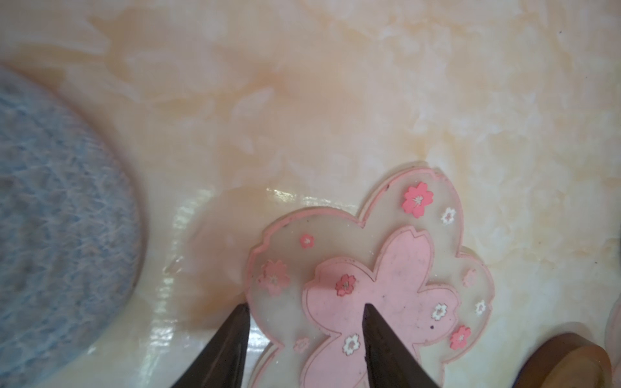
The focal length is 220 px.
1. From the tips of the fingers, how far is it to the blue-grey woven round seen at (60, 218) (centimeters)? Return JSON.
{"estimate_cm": 9.4}
